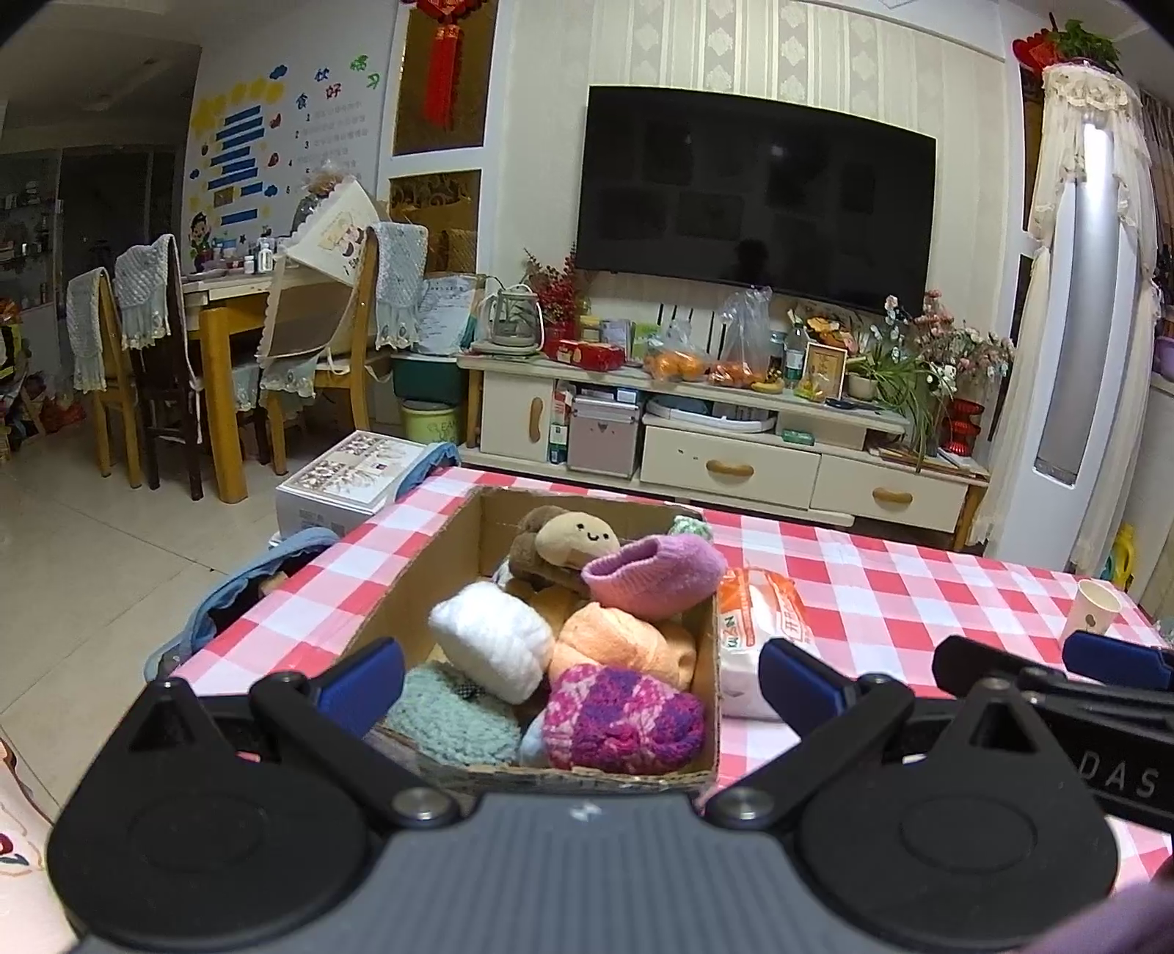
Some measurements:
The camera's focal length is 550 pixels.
Operator: Which direction, right or left, would a robot push the white carton located at 353,478 to get it to the magenta knit?
A) left
B) right
Robot: B) right
Operator: For the white carton located at 353,478 to reach the magenta knit, which vertical direction in the image does it need to move?
A) down
B) up
Robot: A) down
Operator: For the cardboard box located at 441,547 to reach the magenta knit, which depth direction relative to the camera is needed: farther or closer?
A) closer
B) farther
Robot: A) closer
Operator: For the magenta knit to end up at the cardboard box located at 441,547, does it shift right or left?
A) left
B) right
Robot: A) left
Operator: If someone dragged the magenta knit to the white carton located at 353,478, would that drag bring the object closer to the camera or farther from it?
A) farther
B) closer
Robot: A) farther
Operator: Along the camera's depth axis, is the white carton located at 353,478 closer or farther than the pink knitted hat?
A) closer
B) farther
Robot: B) farther
